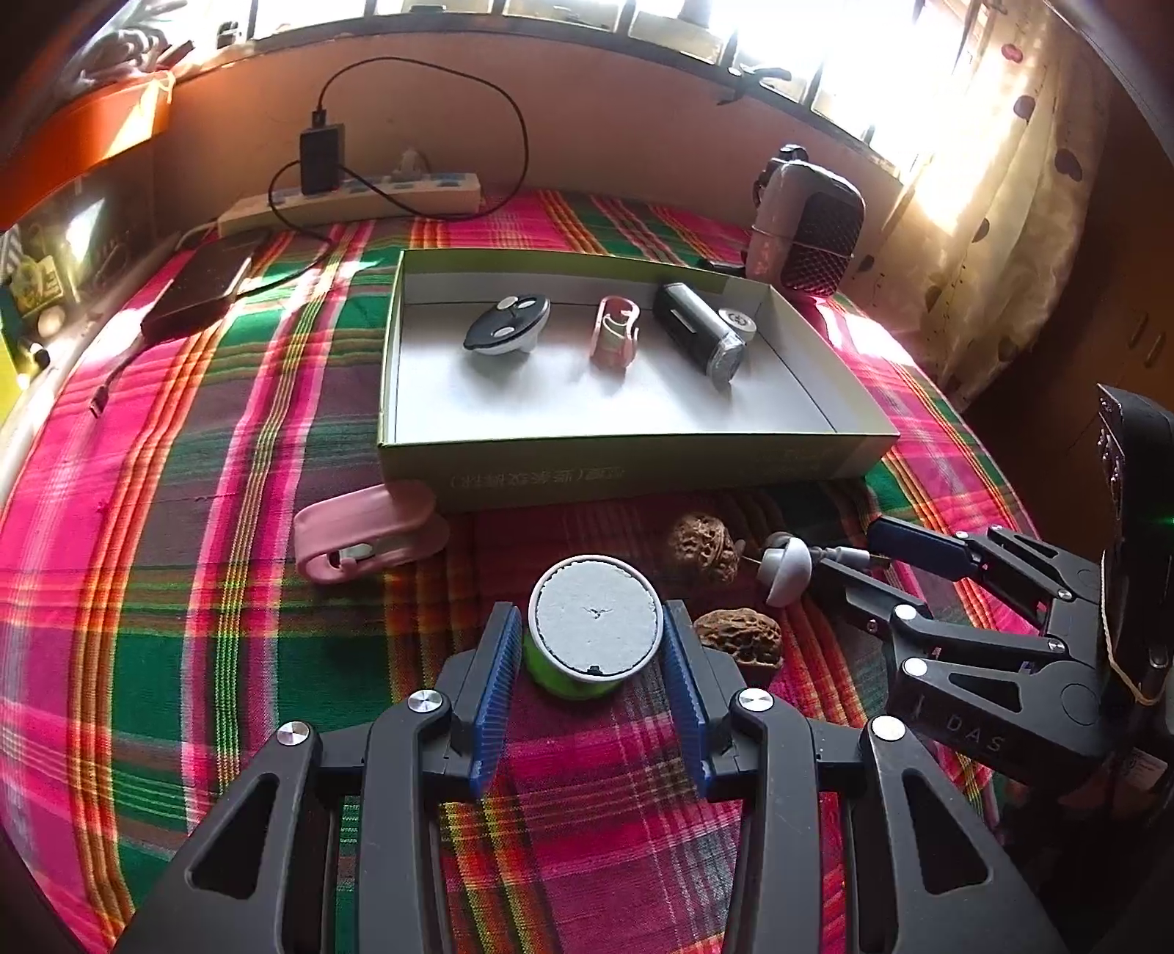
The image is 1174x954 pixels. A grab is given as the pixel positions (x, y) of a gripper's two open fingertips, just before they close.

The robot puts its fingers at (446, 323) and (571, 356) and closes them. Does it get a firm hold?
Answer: Yes

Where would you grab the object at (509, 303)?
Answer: [[445, 335], [565, 346]]

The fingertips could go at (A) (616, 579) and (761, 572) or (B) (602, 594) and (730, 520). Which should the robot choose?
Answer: B

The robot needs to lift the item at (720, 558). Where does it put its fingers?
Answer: [[635, 545], [738, 595]]

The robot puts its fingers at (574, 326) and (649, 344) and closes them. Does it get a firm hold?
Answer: Yes

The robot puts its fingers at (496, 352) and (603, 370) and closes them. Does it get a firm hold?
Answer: No

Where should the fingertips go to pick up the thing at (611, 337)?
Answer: [[572, 330], [650, 348]]

